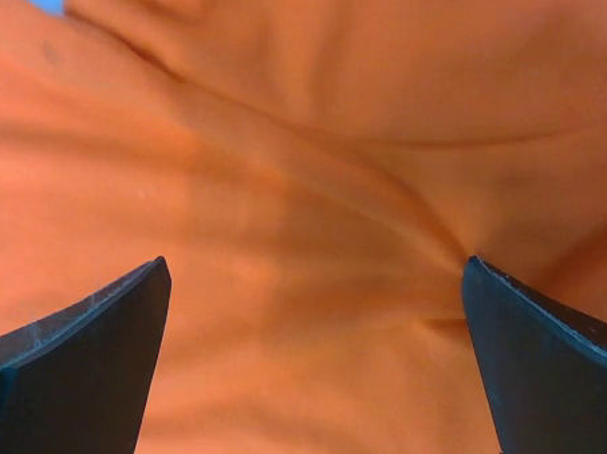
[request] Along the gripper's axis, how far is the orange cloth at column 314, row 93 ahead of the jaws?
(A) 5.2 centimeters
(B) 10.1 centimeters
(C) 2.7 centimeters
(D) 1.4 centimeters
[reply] (A) 5.2 centimeters
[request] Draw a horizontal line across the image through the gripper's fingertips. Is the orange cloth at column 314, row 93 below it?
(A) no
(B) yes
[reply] (A) no
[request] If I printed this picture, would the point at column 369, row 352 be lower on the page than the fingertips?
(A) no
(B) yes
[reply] (B) yes
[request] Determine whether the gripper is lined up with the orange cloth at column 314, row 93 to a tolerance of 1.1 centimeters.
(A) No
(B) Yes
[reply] (A) No
